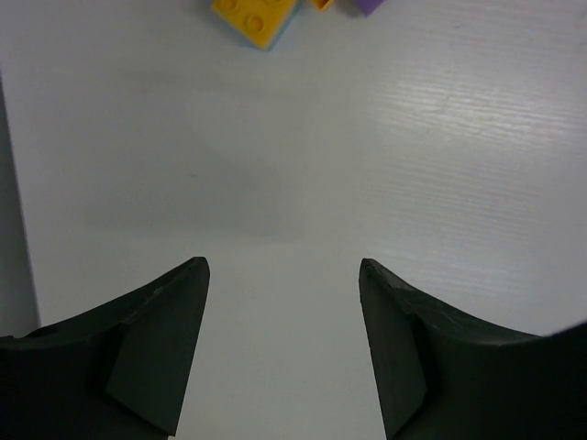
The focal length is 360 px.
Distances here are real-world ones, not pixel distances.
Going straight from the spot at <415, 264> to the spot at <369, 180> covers 7.5 cm.
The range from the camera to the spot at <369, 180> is 24.4 cm.
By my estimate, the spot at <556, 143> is 22.8 cm from the camera.
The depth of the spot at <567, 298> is 27.0 cm.
